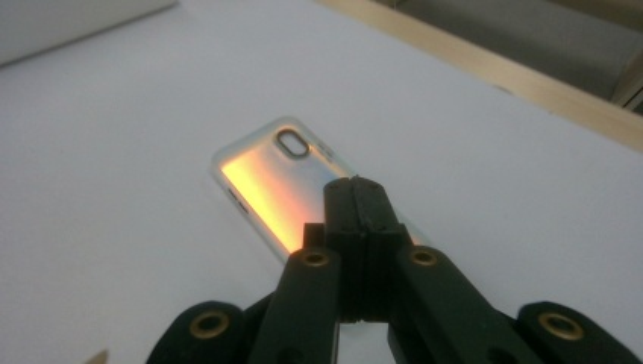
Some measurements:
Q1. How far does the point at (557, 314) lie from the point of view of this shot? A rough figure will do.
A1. Roughly 6 cm from the viewpoint.

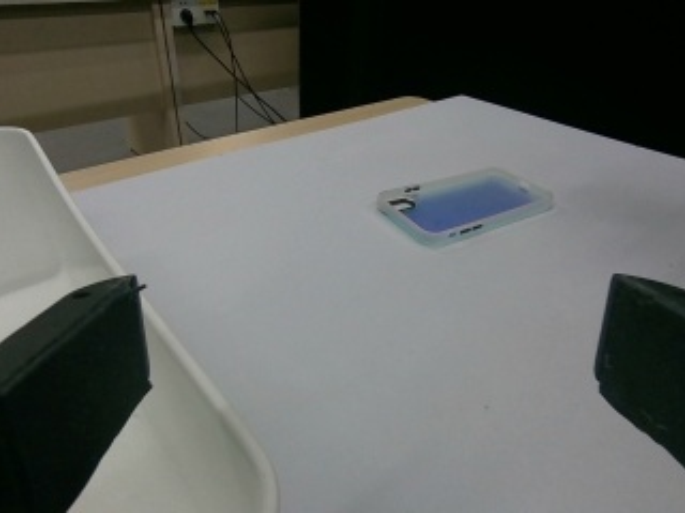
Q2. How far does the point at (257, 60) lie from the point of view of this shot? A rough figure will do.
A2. Roughly 185 cm from the viewpoint.

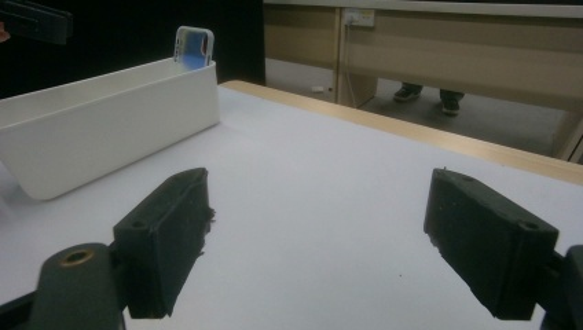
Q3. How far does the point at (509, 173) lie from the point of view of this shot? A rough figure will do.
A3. Roughly 34 cm from the viewpoint.

